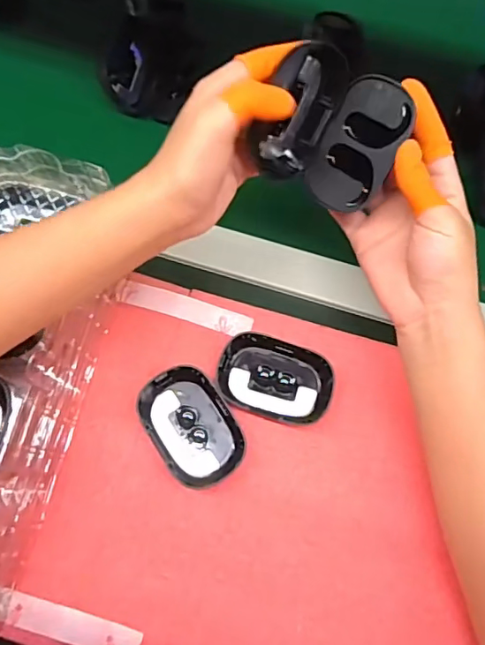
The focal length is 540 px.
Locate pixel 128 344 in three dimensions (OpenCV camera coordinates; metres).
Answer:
(-0.091, 0.017, 0.432)

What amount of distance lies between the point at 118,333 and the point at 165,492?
0.421 ft

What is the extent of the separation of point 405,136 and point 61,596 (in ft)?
1.264

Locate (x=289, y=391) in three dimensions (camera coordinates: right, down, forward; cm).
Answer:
(3.7, 5.3, 42.0)

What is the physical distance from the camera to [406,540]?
15.62 inches

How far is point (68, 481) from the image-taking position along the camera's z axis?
1.312 ft

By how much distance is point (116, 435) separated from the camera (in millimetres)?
411

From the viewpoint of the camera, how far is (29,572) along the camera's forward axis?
0.382 meters

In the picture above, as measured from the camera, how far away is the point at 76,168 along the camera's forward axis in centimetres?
39.0

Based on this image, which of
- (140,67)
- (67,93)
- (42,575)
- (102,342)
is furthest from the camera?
(67,93)

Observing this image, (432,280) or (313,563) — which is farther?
(313,563)

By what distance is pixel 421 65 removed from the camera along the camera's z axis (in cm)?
66.9

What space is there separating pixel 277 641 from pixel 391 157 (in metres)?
0.332

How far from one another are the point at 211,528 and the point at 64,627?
0.115 metres

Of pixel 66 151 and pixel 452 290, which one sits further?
pixel 66 151

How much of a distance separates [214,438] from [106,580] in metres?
0.120

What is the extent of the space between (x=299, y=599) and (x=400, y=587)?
0.243ft

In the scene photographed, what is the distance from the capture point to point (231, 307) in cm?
44.3

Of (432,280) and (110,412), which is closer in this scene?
(432,280)

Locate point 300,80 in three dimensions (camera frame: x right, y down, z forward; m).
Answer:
(0.038, -0.157, 0.340)

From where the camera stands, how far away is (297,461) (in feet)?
1.337

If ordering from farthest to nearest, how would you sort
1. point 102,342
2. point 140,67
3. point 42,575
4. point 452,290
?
point 140,67
point 102,342
point 42,575
point 452,290

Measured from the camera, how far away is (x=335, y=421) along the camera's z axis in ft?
1.362
